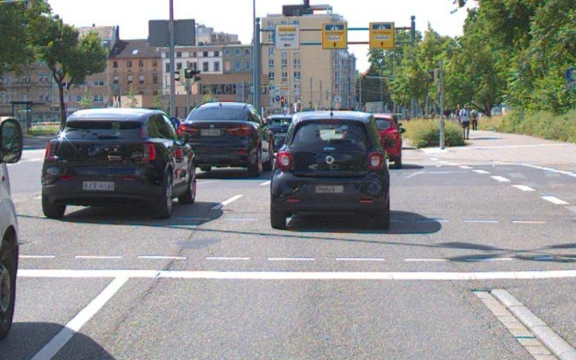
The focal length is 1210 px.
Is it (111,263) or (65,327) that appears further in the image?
(111,263)

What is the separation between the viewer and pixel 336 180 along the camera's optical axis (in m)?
16.0

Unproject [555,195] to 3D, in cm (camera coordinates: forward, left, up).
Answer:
(2224, -494, -28)

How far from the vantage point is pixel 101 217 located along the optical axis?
17.6 meters

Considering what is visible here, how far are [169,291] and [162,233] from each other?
4990 millimetres

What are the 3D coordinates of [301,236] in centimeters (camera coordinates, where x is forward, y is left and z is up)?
(1541, -18, -68)

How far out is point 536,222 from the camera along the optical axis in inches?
692

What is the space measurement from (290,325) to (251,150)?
18.8m

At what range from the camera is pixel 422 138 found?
172ft

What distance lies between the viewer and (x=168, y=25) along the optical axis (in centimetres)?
4539

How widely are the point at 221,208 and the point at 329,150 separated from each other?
3.81 m

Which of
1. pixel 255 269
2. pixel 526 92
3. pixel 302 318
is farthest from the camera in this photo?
pixel 526 92

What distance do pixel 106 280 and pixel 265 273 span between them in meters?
1.55

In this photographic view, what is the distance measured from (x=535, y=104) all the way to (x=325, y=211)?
50808 millimetres

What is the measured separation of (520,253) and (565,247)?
90 cm

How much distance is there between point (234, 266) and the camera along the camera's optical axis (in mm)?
12448

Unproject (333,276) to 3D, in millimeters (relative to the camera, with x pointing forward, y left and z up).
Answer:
(11595, -436, -879)

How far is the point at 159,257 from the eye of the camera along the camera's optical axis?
1309cm

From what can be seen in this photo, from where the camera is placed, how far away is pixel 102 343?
8.16 m

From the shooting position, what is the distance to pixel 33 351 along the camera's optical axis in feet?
25.9

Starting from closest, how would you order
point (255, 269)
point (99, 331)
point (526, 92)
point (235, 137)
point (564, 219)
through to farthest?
1. point (99, 331)
2. point (255, 269)
3. point (564, 219)
4. point (235, 137)
5. point (526, 92)

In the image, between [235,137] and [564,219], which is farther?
[235,137]

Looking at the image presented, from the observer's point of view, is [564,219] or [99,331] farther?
[564,219]
